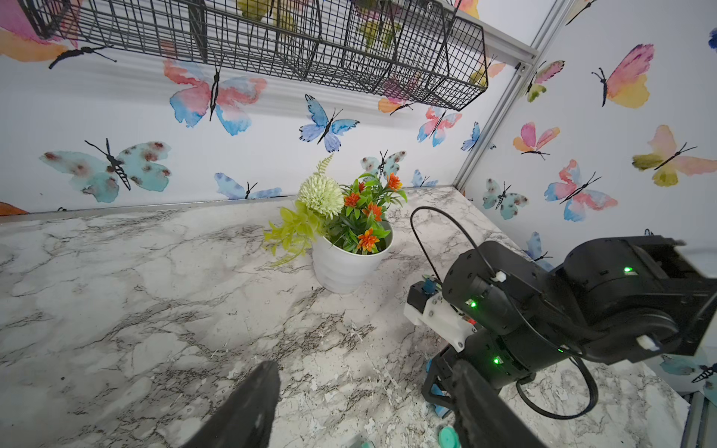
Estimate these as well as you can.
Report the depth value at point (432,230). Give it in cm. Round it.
66 cm
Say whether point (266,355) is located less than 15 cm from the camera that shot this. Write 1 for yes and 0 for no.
0
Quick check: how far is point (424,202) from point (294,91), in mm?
450 mm
